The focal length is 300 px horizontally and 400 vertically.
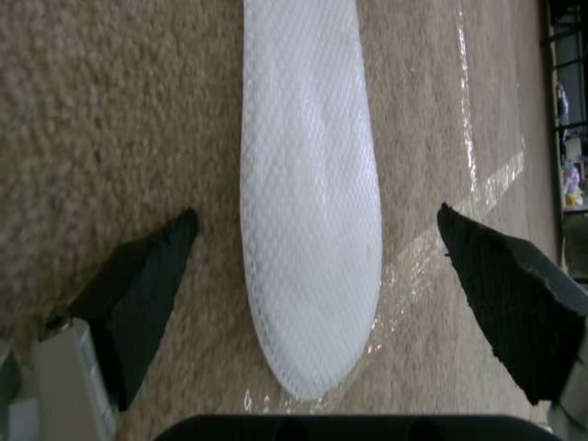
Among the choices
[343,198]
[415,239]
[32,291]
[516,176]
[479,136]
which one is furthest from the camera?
[516,176]

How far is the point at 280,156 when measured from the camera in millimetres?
151

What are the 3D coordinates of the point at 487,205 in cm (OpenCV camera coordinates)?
(33.1, -2.2, 51.3)

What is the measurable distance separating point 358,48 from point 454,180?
247 mm

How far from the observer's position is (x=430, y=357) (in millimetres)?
305

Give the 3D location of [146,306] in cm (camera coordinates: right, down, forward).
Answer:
(-4.4, 1.8, 8.7)

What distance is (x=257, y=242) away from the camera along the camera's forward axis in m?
0.14

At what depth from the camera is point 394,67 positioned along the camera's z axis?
26.7cm

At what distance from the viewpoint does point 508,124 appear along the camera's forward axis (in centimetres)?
67.6

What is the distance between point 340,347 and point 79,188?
0.14 meters

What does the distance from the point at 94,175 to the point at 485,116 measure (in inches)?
23.30

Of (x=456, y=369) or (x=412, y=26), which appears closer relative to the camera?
(x=412, y=26)

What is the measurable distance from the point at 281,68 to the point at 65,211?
105 mm

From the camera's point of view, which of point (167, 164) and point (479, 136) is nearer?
point (167, 164)

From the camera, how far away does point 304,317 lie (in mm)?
162

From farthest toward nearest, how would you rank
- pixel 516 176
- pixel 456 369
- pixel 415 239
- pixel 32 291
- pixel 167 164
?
pixel 516 176
pixel 456 369
pixel 415 239
pixel 167 164
pixel 32 291

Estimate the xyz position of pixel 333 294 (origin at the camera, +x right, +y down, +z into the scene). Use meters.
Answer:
(0.022, 0.032, 0.177)

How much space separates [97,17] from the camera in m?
0.10

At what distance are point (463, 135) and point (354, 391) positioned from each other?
340 millimetres

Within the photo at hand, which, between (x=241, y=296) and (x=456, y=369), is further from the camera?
(x=456, y=369)

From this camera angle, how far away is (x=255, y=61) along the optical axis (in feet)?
0.48

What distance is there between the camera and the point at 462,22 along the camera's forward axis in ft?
1.42

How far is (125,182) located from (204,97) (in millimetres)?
45
